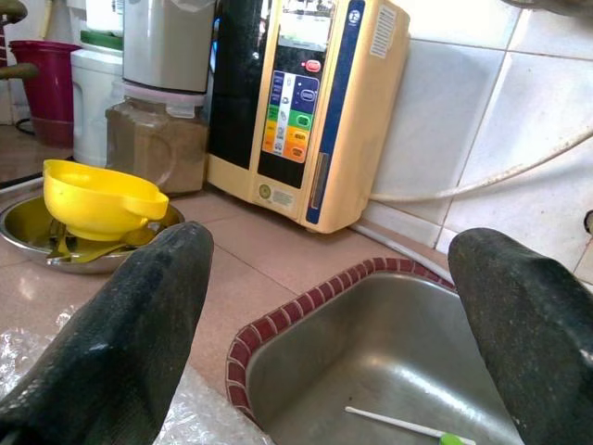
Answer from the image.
What's the depth of the point at 426,354 in this frame? Answer in cm.
Answer: about 48.0 cm
Camera-to-point at 498,120 range? Answer in cm.
Answer: about 47.2 cm
Say which is more distant from the camera: the point at 46,307 or the point at 323,105.
Answer: the point at 323,105
What's the depth to the point at 502,133? Answer in cm.
Answer: about 47.1 cm
